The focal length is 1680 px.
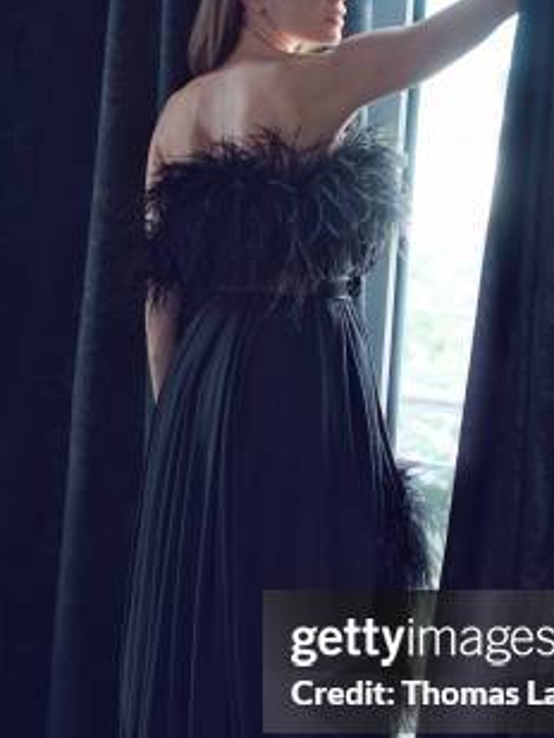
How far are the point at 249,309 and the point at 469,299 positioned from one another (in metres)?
0.65

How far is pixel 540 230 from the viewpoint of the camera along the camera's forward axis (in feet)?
6.69

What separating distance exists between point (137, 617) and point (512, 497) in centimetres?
50

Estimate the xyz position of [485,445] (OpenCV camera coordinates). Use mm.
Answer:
(259, 95, 2073)

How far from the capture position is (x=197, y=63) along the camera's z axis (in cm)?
217

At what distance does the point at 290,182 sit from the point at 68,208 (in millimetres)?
597

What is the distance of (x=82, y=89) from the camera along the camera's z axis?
2528 millimetres

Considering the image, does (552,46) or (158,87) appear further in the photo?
(158,87)

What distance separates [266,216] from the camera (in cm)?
202

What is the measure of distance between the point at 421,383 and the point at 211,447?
71 centimetres

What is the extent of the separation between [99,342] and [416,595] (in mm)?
614

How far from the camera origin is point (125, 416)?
244 centimetres

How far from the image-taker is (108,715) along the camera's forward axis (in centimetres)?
244

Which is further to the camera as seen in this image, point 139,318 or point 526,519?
point 139,318

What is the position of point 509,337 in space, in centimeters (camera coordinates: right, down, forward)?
(29, -4, 206)

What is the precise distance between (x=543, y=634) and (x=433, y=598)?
17 cm

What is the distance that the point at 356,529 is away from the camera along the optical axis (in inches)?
81.3

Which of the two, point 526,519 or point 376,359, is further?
point 376,359

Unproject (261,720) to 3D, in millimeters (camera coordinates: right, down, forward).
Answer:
(-19, 431, 2054)

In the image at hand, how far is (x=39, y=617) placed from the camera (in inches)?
98.9

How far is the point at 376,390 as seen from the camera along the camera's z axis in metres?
2.14
